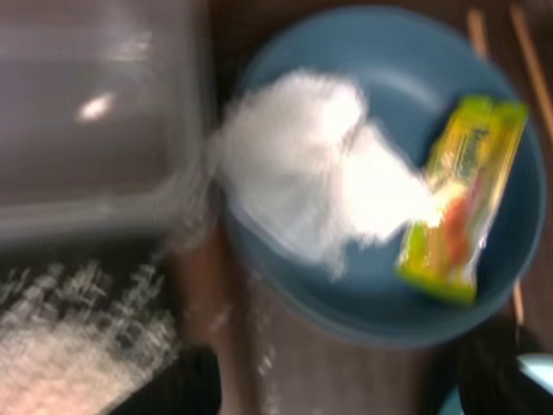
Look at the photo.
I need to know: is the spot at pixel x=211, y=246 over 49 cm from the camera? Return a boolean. False
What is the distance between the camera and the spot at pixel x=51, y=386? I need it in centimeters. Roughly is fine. 25 cm
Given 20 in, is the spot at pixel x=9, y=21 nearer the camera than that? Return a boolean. True
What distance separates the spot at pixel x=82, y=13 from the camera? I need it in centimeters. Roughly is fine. 27 cm
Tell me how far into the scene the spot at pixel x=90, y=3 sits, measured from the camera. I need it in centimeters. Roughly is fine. 26 cm
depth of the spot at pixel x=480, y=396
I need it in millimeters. 72 mm
